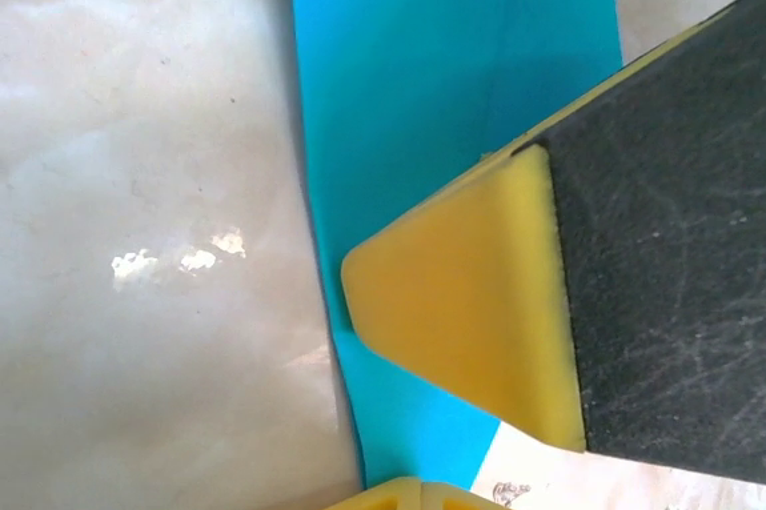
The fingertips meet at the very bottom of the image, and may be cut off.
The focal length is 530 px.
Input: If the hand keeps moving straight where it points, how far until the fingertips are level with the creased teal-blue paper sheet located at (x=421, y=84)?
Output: 1.4 in
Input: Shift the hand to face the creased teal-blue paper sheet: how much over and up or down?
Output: 0.0 in to the left and 2.7 in up
